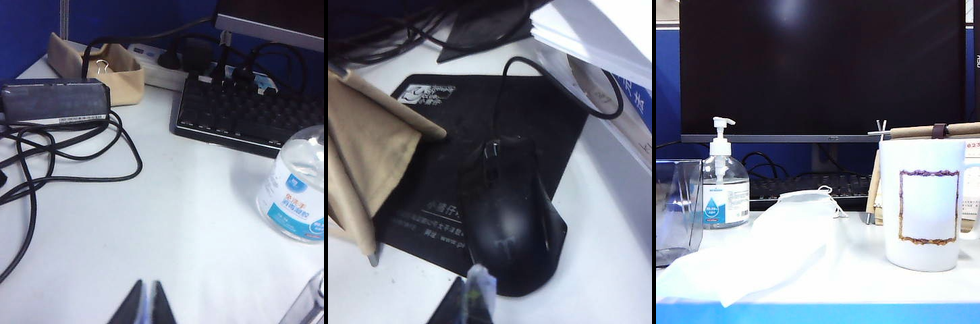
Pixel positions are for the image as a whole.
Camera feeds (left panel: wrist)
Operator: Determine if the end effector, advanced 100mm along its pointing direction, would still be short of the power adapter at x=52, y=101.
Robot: yes
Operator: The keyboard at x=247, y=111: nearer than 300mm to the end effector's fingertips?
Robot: no
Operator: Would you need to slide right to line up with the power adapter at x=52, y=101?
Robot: no
